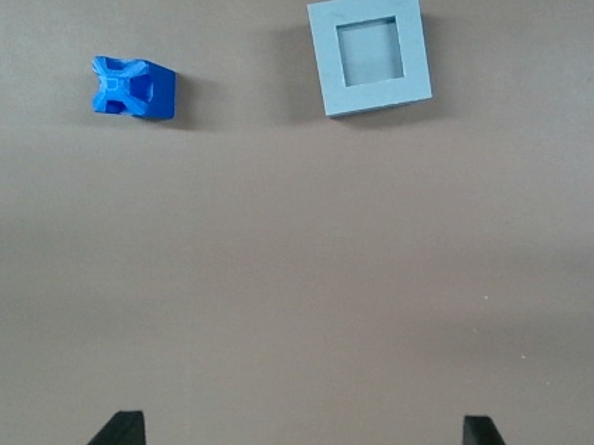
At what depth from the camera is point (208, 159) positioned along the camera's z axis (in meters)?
0.55

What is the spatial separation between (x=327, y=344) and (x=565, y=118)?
33.3 cm

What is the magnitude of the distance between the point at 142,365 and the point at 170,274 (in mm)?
105

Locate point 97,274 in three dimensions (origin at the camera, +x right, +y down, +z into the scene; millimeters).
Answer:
(-202, 53, 572)

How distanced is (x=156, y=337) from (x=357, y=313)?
21.1 centimetres

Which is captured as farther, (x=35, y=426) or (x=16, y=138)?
(x=35, y=426)

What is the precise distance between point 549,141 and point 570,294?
162 millimetres

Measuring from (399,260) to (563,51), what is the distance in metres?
0.26

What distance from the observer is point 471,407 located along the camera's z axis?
569mm

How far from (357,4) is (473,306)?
1.045ft

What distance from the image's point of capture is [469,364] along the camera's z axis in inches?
22.09

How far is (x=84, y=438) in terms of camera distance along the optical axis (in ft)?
1.98

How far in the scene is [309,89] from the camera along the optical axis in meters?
0.53

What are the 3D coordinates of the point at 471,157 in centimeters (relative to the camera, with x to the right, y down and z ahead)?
(17.4, -6.5, 52.8)

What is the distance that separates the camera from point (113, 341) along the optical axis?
583 mm

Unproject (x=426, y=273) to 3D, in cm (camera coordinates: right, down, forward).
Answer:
(13.4, 5.2, 54.9)

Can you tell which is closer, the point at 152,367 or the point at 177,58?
the point at 177,58

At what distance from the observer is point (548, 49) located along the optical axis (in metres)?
0.51

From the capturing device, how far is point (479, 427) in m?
0.13

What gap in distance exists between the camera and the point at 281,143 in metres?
0.54
